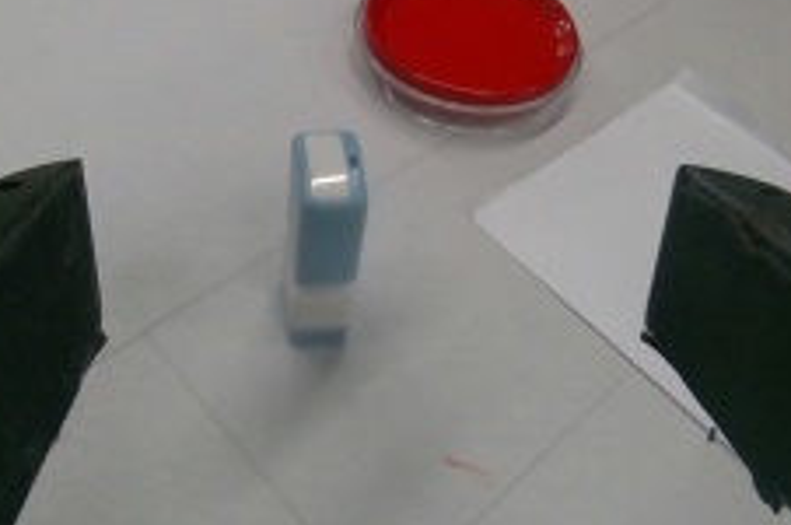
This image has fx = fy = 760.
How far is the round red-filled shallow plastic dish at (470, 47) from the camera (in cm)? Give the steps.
Physical size ≈ 7.5 cm
Opposite edges: (362, 42), (579, 42)
Size in the image = 579 − 362 = 217 px
Distance from the camera = focal length × physical size / size in the image = 760 × 7.5 / 217 = 26.3 cm
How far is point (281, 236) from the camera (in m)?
0.224
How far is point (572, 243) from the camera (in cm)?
23.0
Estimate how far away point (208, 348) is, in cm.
20.1
